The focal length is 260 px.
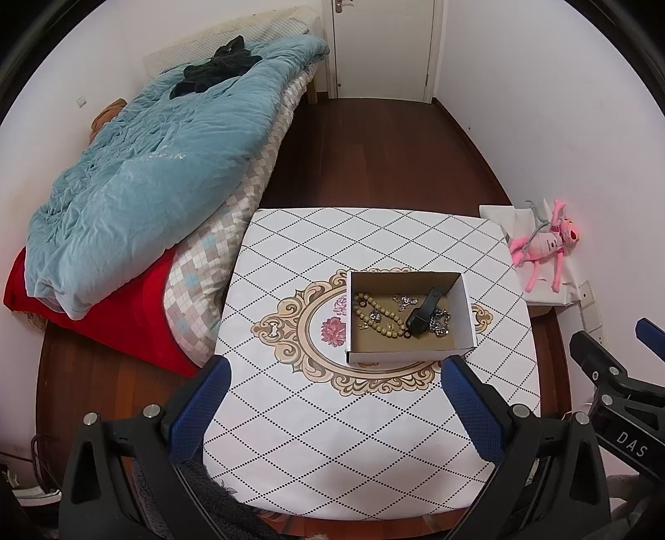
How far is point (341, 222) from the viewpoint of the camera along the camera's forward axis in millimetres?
510

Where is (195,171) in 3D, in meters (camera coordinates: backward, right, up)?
(-0.428, -0.282, 0.225)

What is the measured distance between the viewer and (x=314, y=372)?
0.369 m

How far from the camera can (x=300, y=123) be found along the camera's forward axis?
5.263 feet

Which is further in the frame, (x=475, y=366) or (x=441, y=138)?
(x=441, y=138)

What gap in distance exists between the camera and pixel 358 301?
1.377ft

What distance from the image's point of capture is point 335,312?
1.362 ft

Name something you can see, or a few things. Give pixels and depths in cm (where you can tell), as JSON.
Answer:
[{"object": "silver chain", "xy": [442, 324]}, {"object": "wooden bead bracelet", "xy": [376, 318]}, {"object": "black wristband", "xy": [423, 314], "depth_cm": 35.6}, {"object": "table", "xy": [374, 436], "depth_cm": 31.7}, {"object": "open white cardboard box", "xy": [410, 356], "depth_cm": 33.3}]

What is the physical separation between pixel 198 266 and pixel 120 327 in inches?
10.32

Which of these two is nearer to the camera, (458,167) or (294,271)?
(294,271)

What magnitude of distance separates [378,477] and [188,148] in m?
0.704

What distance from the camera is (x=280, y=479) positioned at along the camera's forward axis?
286 mm

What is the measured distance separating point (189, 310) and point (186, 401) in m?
0.402

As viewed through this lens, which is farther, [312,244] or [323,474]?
[312,244]

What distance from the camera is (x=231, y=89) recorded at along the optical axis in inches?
28.39

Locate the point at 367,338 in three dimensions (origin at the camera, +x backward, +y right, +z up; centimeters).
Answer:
(-39.0, 5.2, -8.7)

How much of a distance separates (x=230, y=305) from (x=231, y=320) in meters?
0.030

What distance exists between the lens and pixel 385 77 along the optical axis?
5.348 ft
